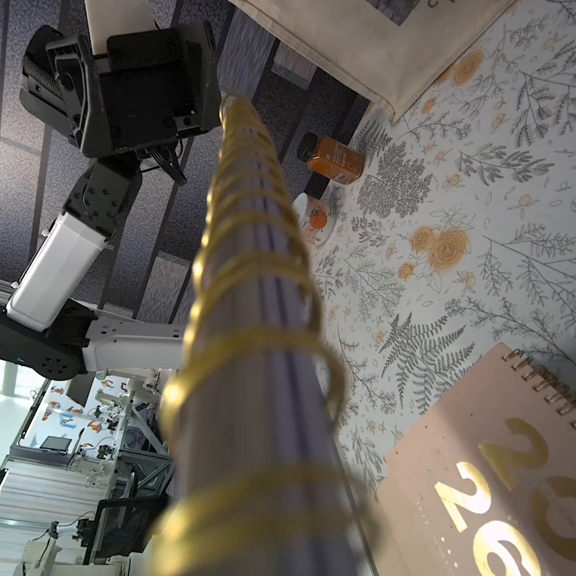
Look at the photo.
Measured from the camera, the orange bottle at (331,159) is 21in away.
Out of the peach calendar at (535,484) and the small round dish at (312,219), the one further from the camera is the small round dish.
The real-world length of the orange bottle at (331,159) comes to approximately 5in.
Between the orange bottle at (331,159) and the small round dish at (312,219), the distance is 4in.
